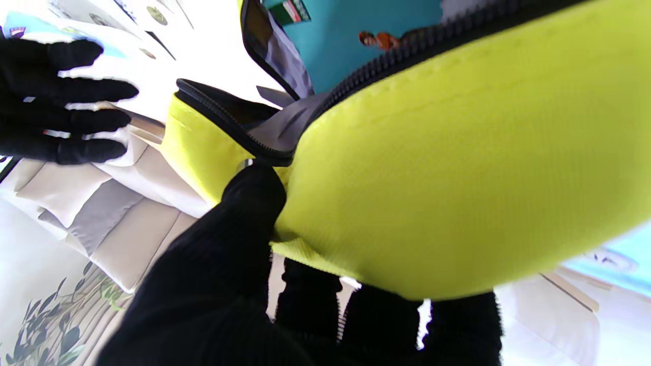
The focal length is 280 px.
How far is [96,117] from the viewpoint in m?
0.226

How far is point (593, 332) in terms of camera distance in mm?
430

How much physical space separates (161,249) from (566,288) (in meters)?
0.790

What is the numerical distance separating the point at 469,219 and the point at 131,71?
2.244ft

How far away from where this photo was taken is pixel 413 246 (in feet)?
0.264

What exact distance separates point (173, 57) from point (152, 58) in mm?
68

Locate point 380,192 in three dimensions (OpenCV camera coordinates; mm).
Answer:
(19, 1, 79)

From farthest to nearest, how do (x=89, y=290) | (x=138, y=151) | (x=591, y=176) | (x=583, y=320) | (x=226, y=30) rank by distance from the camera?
(x=138, y=151)
(x=89, y=290)
(x=583, y=320)
(x=226, y=30)
(x=591, y=176)

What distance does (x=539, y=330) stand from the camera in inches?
17.32

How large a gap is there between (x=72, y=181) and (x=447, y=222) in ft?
3.443

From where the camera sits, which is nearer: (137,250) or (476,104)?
(476,104)

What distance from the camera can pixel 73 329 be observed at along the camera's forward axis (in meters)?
0.573

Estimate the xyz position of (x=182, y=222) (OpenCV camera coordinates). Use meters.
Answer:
(-0.315, 0.082, 0.676)

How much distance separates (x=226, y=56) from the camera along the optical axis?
0.355 metres

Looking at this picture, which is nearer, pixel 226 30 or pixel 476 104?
pixel 476 104

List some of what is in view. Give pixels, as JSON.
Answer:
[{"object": "zip teeth", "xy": [356, 76]}]

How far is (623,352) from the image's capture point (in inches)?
16.14

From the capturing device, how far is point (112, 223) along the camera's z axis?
70.6 centimetres
